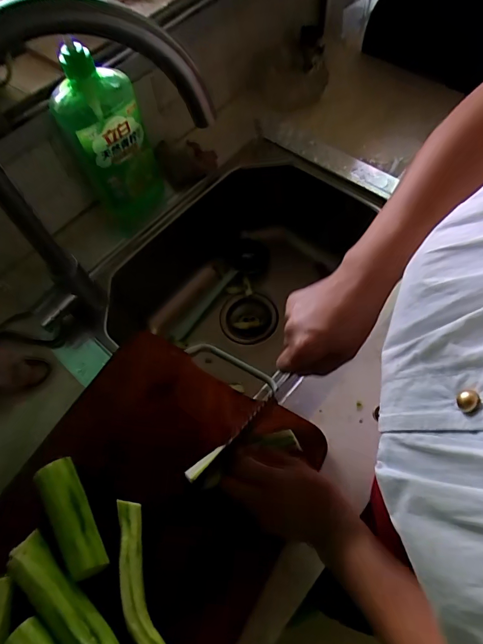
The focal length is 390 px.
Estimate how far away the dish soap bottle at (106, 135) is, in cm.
55.2
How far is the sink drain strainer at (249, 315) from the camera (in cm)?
74.6
